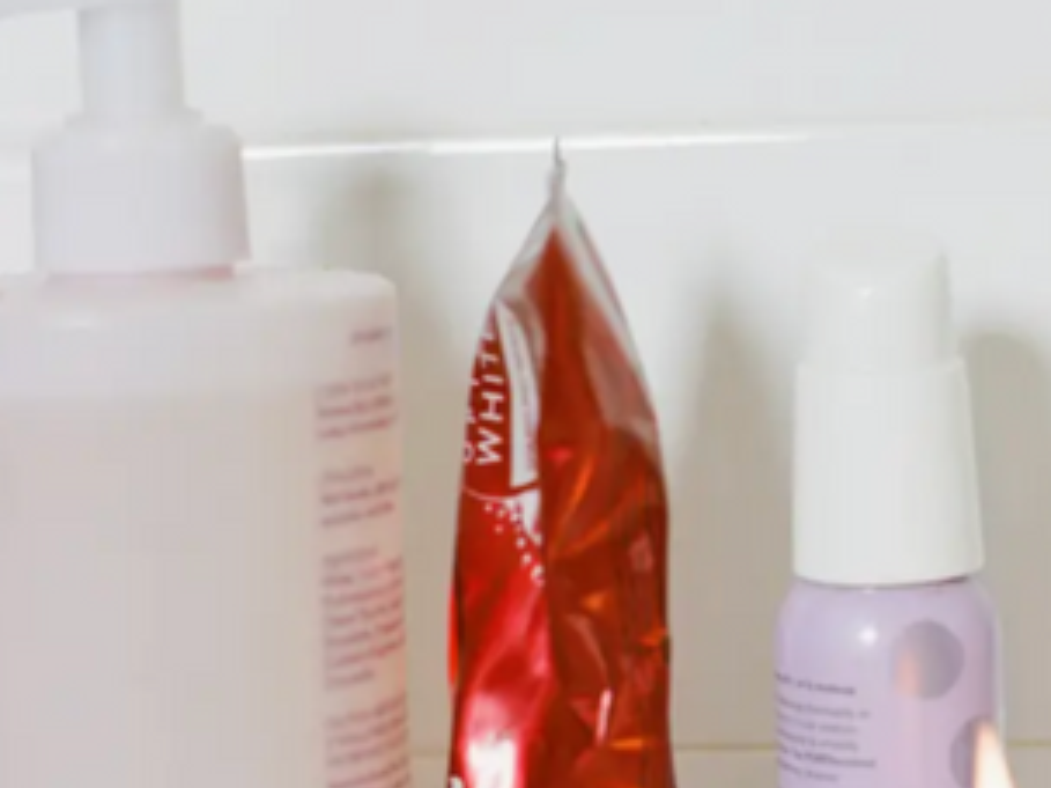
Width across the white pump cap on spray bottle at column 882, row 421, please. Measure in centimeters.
2.4 cm
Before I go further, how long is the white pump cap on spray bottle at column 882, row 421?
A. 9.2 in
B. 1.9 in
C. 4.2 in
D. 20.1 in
B
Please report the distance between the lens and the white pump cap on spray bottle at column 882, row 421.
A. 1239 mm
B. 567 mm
B
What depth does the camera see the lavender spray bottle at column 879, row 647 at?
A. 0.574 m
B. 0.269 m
A
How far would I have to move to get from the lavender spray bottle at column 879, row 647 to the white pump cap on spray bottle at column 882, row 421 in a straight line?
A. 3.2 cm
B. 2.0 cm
A
